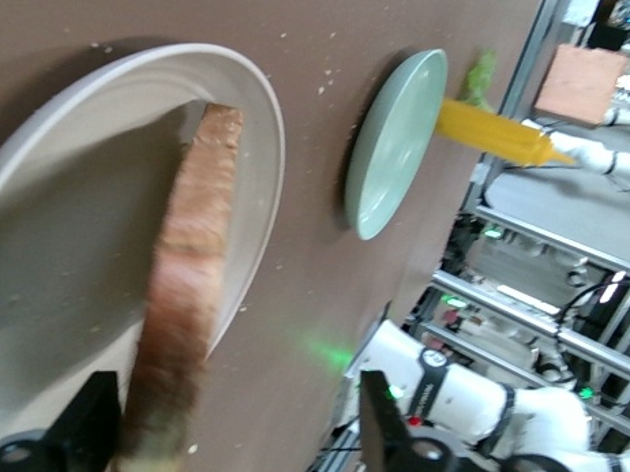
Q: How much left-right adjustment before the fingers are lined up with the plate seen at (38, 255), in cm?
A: Left by 7.6 centimeters
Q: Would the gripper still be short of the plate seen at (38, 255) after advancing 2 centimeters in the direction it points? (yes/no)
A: Yes
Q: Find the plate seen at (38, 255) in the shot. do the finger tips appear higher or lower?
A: Lower
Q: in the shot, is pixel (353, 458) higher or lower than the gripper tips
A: Lower
